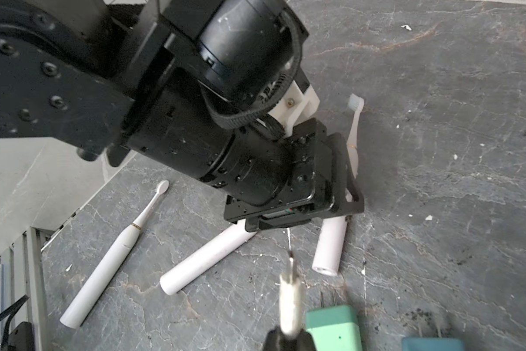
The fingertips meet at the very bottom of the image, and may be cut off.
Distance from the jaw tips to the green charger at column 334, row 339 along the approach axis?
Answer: 9.1 centimetres
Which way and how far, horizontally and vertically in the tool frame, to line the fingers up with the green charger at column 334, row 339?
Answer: 3.2 centimetres to the right and 12.0 centimetres down
